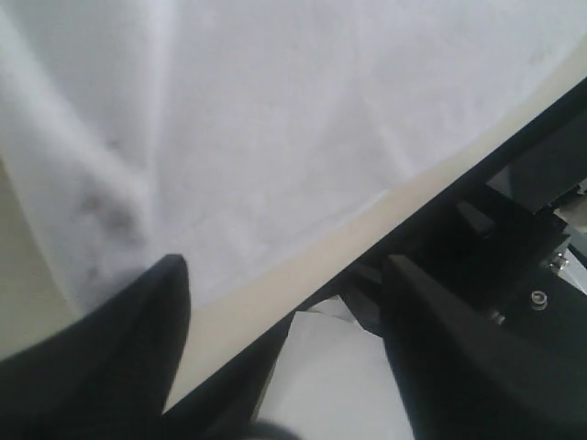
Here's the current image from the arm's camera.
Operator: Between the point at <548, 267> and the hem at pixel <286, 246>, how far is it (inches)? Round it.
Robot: 7
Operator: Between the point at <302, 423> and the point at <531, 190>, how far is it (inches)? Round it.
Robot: 12
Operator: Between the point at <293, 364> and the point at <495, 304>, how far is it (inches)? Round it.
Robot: 7
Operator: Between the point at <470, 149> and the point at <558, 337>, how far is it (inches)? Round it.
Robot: 5
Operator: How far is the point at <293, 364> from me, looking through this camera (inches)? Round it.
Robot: 14
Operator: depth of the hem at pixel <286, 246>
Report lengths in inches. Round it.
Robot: 6
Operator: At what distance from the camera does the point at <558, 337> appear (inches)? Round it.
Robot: 10
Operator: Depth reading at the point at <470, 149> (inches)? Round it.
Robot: 8
